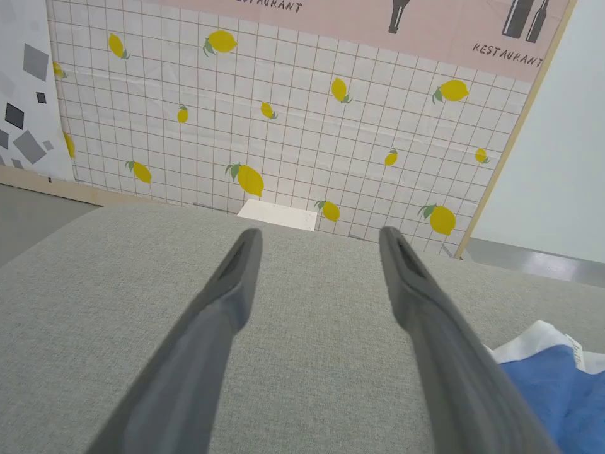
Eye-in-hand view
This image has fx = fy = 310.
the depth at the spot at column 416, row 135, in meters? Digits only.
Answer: 0.817
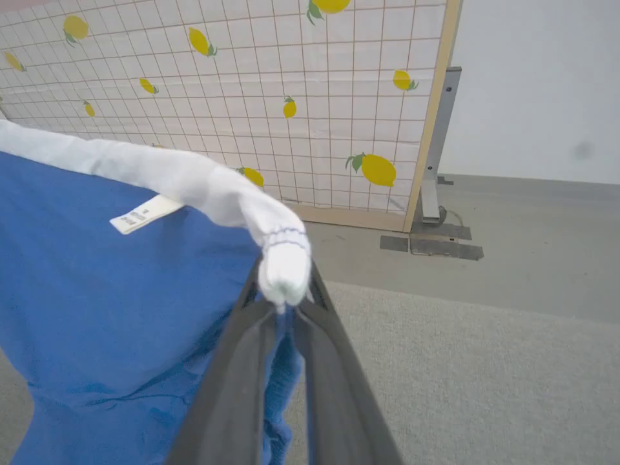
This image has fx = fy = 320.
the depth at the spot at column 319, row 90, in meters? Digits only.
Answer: 0.672
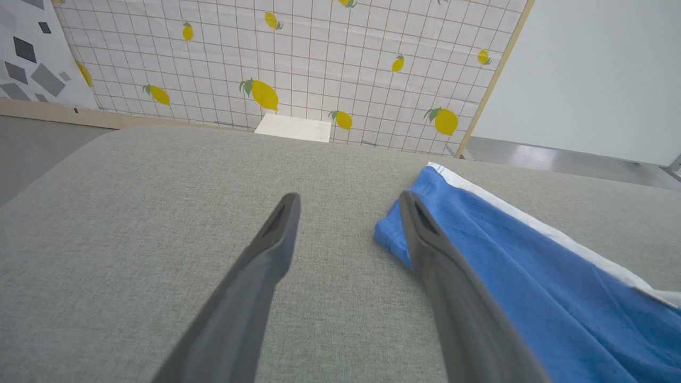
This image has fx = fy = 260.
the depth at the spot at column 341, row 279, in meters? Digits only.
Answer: 0.203
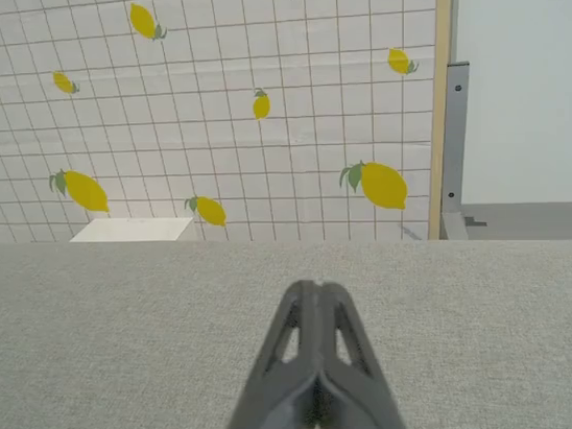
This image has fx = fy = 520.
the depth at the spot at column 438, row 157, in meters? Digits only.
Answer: 0.874
